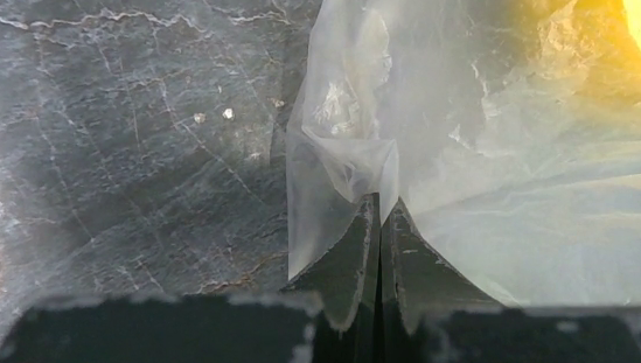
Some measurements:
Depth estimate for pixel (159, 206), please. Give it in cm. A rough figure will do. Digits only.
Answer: 13
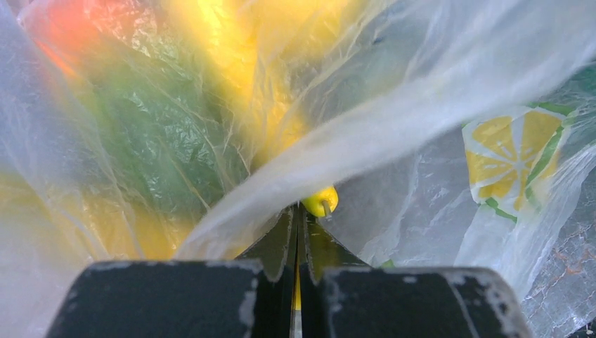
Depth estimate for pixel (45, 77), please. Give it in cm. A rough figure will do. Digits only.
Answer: 16
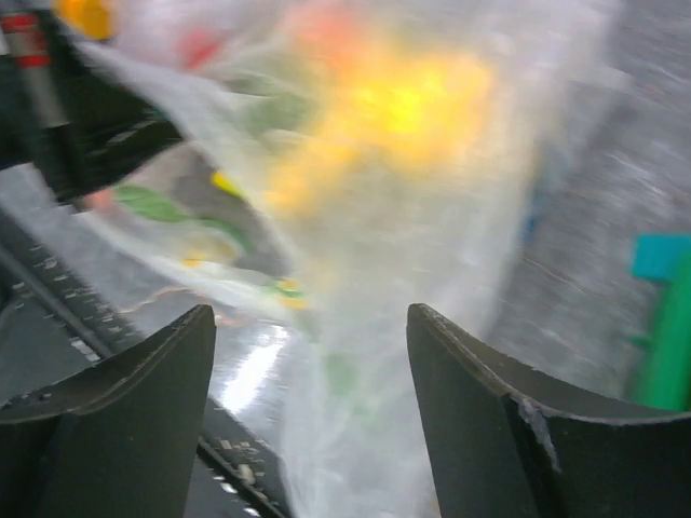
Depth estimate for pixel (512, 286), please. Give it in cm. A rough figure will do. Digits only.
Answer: 29
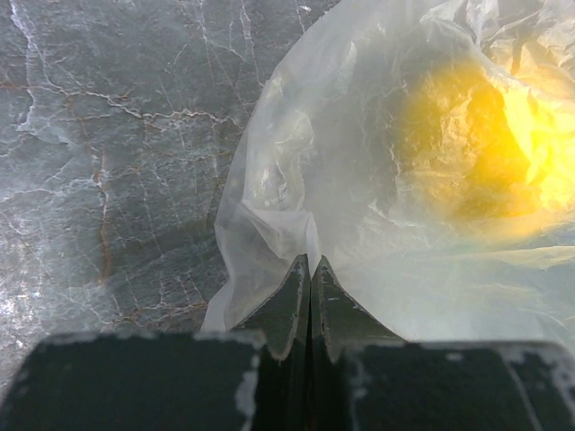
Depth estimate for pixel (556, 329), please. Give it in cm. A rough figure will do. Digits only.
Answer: 18
